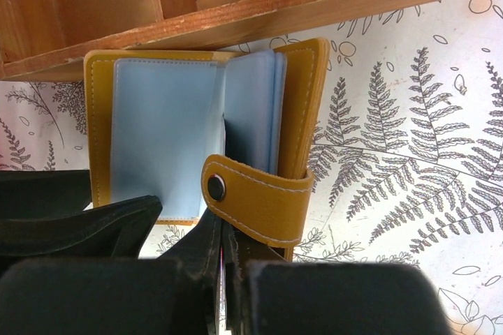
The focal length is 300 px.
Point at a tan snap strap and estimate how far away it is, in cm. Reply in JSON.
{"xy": [258, 199], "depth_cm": 9.5}
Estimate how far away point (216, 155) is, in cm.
10.4
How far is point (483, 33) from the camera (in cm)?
13.3
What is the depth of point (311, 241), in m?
0.177
